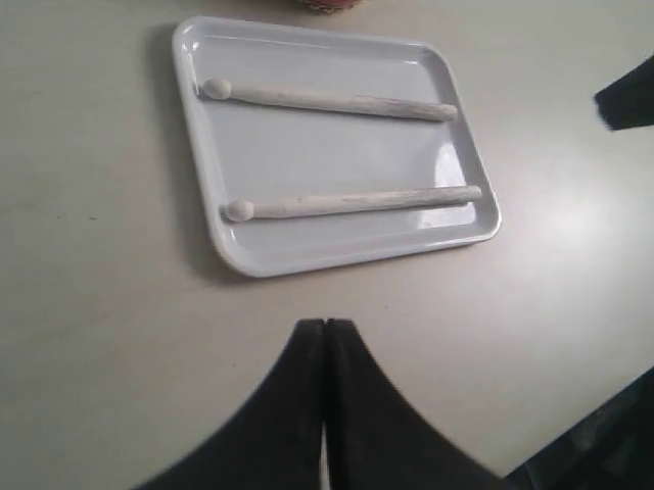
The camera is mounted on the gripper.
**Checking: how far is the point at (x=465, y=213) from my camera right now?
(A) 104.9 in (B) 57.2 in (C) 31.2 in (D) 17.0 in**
(D) 17.0 in

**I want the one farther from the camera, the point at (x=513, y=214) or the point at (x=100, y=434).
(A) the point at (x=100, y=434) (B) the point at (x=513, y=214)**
(B) the point at (x=513, y=214)

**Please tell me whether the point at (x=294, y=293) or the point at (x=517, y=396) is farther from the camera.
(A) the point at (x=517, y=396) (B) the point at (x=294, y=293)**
(A) the point at (x=517, y=396)

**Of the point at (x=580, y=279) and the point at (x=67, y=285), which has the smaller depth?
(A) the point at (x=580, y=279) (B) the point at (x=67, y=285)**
(B) the point at (x=67, y=285)

